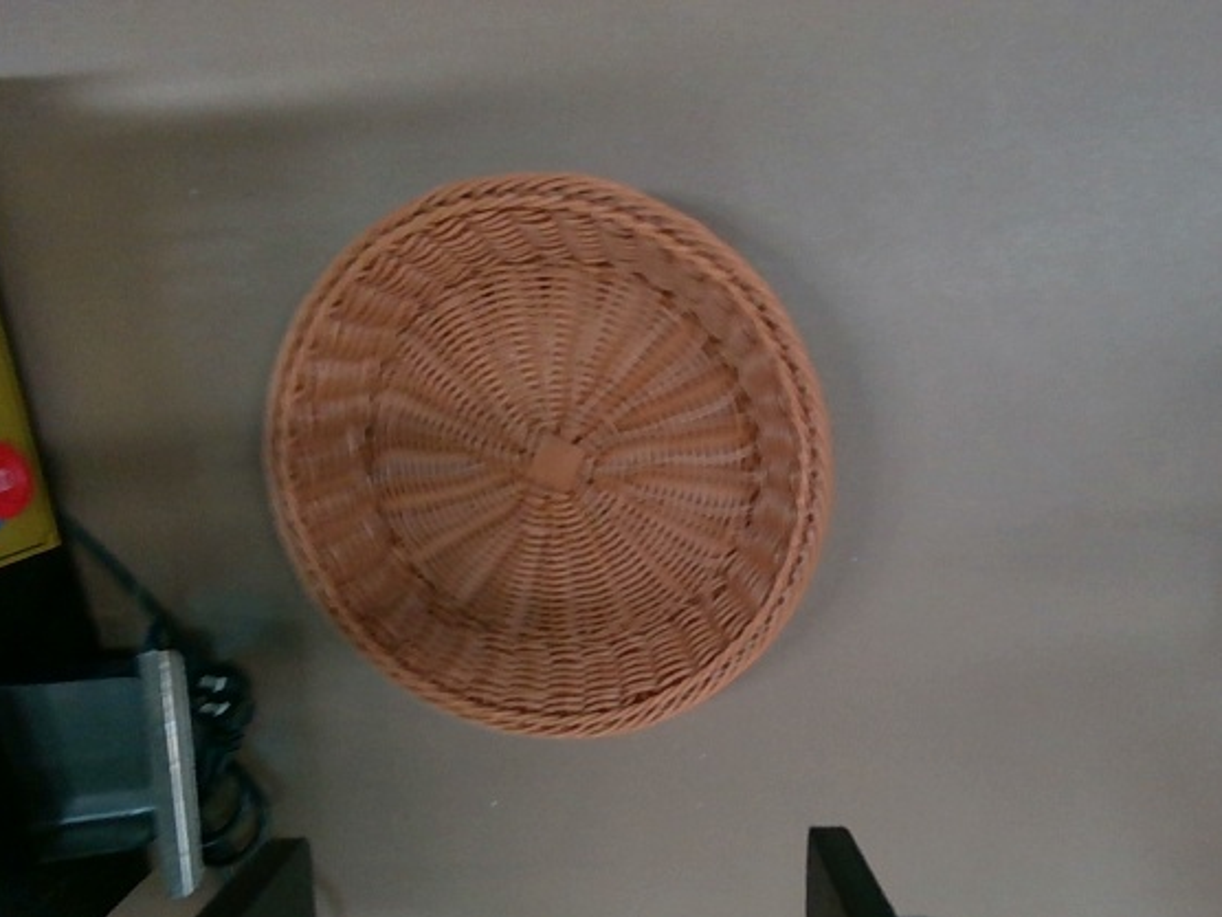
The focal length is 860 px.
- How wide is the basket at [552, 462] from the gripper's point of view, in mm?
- Roughly 289 millimetres.
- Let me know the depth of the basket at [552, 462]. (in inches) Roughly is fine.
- Around 19 inches.
